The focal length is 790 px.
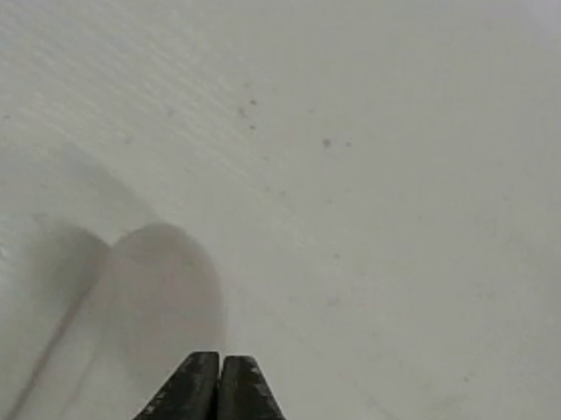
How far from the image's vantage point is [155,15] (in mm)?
258

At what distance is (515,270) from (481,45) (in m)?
0.11

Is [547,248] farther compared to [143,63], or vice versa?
[547,248]

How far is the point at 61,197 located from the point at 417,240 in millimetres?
172

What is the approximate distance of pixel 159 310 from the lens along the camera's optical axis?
24.5cm

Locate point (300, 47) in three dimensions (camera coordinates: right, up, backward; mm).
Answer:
(7, 61, -305)

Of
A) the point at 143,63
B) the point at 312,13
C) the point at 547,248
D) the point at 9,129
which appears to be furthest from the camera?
the point at 547,248

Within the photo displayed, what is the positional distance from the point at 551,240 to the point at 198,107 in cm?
24.6

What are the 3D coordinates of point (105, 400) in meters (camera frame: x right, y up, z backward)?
(-0.052, -0.057, -0.227)

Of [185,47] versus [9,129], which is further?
[185,47]

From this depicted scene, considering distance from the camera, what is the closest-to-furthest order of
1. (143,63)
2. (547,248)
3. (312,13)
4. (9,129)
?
(9,129), (143,63), (312,13), (547,248)

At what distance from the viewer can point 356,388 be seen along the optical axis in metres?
0.31

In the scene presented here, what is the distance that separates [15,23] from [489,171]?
249mm

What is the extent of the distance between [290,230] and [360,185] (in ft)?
0.15

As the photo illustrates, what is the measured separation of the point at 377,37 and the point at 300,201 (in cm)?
8.8

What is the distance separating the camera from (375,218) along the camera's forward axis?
326 millimetres

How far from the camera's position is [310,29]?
310 mm

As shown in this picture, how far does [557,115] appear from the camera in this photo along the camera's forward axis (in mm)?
452

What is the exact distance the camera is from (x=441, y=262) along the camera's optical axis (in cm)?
35.6

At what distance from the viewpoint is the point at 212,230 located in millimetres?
264

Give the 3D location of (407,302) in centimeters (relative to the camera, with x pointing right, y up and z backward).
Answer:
(5.4, -4.0, -33.6)

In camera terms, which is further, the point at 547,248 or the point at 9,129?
the point at 547,248

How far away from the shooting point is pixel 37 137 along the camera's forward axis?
0.22m
